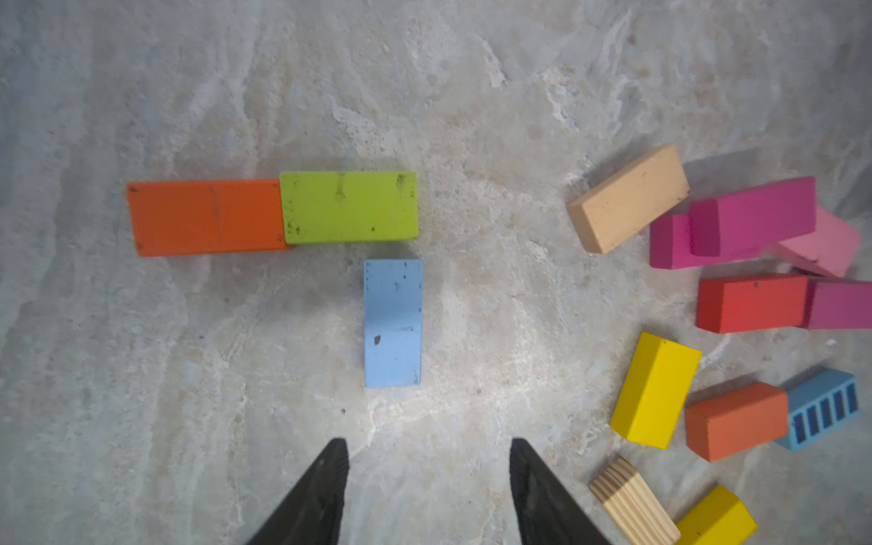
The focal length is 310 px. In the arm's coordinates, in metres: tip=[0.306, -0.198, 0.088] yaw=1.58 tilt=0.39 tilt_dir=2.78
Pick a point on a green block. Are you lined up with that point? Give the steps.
Green block: at (348, 207)
Spot straight below the gripper: (412, 371)
Offset right in the picture ≈ -0.029 m
Offset up in the picture ≈ 0.075 m
Picture right, in the arm's axes = (cos(yaw), sin(yaw)) = (cos(1.58), sin(1.58)) = (-0.009, 1.000)
Picture up, in the arm's axes = (-sin(yaw), cos(yaw)) = (-1.000, -0.009)
Move = offset right × picture right + offset up × picture up = -0.029 × (-0.009, 1.000) + 0.075 × (-1.000, -0.009) = (-0.075, -0.030) m
Target = tip + move = (0.306, -0.198) + (-0.075, -0.030) = (0.231, -0.228) m
Distance to move = √((-0.075)² + (-0.030)²) = 0.081 m
Lined up (within 0.02 m)? 0.081 ≥ 0.02, so no
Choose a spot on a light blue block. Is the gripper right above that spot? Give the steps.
Light blue block: at (393, 323)
Spot straight below the gripper: (412, 371)
Offset right in the picture ≈ -0.009 m
Offset up in the picture ≈ 0.023 m
Picture right, in the arm's axes = (cos(yaw), sin(yaw)) = (cos(1.58), sin(1.58)) = (-0.009, 1.000)
Picture up, in the arm's axes = (-sin(yaw), cos(yaw)) = (-1.000, -0.009)
Move = offset right × picture right + offset up × picture up = -0.009 × (-0.009, 1.000) + 0.023 × (-1.000, -0.009) = (-0.023, -0.009) m
Target = tip + move = (0.306, -0.198) + (-0.023, -0.009) = (0.283, -0.207) m
Distance to move = √((-0.023)² + (-0.009)²) = 0.025 m
Lined up (within 0.02 m)? 0.025 ≥ 0.02, so no
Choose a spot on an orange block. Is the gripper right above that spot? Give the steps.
Orange block: at (205, 216)
Spot straight below the gripper: (412, 371)
Offset right in the picture ≈ -0.089 m
Offset up in the picture ≈ 0.071 m
Picture right, in the arm's axes = (cos(yaw), sin(yaw)) = (cos(1.58), sin(1.58)) = (-0.009, 1.000)
Picture up, in the arm's axes = (-sin(yaw), cos(yaw)) = (-1.000, -0.009)
Move = offset right × picture right + offset up × picture up = -0.089 × (-0.009, 1.000) + 0.071 × (-1.000, -0.009) = (-0.070, -0.090) m
Target = tip + move = (0.306, -0.198) + (-0.070, -0.090) = (0.236, -0.288) m
Distance to move = √((-0.070)² + (-0.090)²) = 0.114 m
Lined up (within 0.02 m)? 0.114 ≥ 0.02, so no
